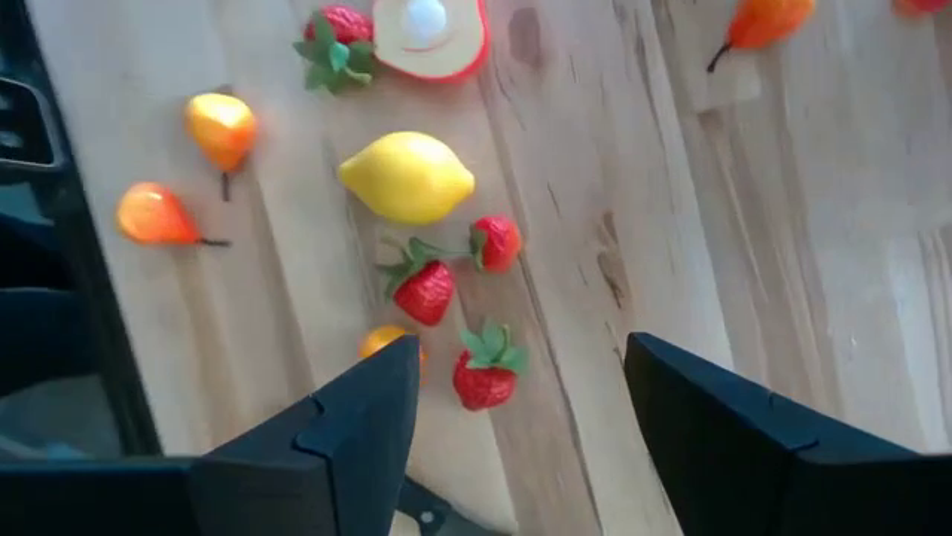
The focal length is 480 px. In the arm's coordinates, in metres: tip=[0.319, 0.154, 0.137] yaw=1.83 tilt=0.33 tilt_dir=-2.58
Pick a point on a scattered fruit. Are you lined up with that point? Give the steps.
Scattered fruit: pixel (491, 364)
Where the gripper would land: (534, 292)
Offset right in the picture ≈ -0.021 m
Offset up in the picture ≈ -0.033 m
Picture right, in the arm's axes = (cos(yaw), sin(yaw)) = (cos(1.83), sin(1.83)) = (-0.256, 0.967)
Picture up, in the arm's axes = (-sin(yaw), cos(yaw)) = (-0.967, -0.256)
Move = offset right * picture right + offset up * picture up = -0.021 * (-0.256, 0.967) + (-0.033) * (-0.967, -0.256) = (0.037, -0.012) m
Goal = tip + move = (0.319, 0.154) + (0.037, -0.012) = (0.356, 0.142) m
Distance to move = sqrt(0.037^2 + (-0.012)^2) = 0.039 m
Lined up (within 0.02 m)? 0.039 >= 0.02, so no
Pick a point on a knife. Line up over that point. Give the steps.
Knife: pixel (414, 498)
Where the gripper would land: (534, 292)
Offset right in the picture ≈ -0.062 m
Offset up in the picture ≈ -0.108 m
Picture right, in the arm's axes = (cos(yaw), sin(yaw)) = (cos(1.83), sin(1.83)) = (-0.256, 0.967)
Picture up, in the arm's axes = (-sin(yaw), cos(yaw)) = (-0.967, -0.256)
Move = offset right * picture right + offset up * picture up = -0.062 * (-0.256, 0.967) + (-0.108) * (-0.967, -0.256) = (0.120, -0.032) m
Goal = tip + move = (0.319, 0.154) + (0.120, -0.032) = (0.439, 0.122) m
Distance to move = sqrt(0.120^2 + (-0.032)^2) = 0.124 m
Lined up already (within 0.02 m)? 0.124 >= 0.02, so no
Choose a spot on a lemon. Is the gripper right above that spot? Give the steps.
Lemon: pixel (408, 177)
Where the gripper would land: (534, 292)
Offset right in the picture ≈ -0.056 m
Offset up in the picture ≈ 0.054 m
Picture right, in the arm's axes = (cos(yaw), sin(yaw)) = (cos(1.83), sin(1.83)) = (-0.256, 0.967)
Picture up, in the arm's axes = (-sin(yaw), cos(yaw)) = (-0.967, -0.256)
Move = offset right * picture right + offset up * picture up = -0.056 * (-0.256, 0.967) + 0.054 * (-0.967, -0.256) = (-0.038, -0.068) m
Goal = tip + move = (0.319, 0.154) + (-0.038, -0.068) = (0.281, 0.086) m
Distance to move = sqrt((-0.038)^2 + (-0.068)^2) = 0.078 m
Lined up (within 0.02 m)? 0.078 >= 0.02, so no
